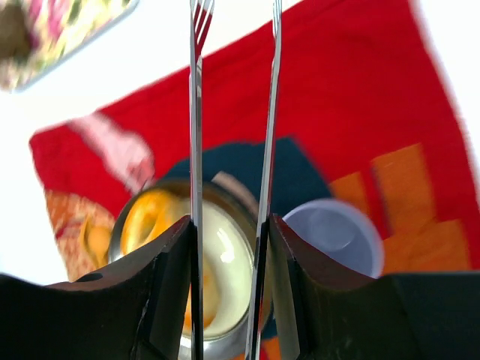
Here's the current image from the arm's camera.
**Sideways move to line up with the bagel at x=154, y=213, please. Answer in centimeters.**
left by 9.1

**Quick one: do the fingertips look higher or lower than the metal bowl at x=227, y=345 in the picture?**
Higher.

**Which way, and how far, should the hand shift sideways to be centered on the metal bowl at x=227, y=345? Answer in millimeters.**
left by 11

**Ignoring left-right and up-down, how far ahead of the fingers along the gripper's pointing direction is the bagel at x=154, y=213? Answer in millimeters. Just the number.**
104

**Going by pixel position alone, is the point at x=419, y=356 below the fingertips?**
Yes.

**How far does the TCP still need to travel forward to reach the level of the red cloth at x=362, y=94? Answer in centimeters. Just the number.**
17.2

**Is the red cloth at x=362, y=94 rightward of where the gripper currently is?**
Yes.

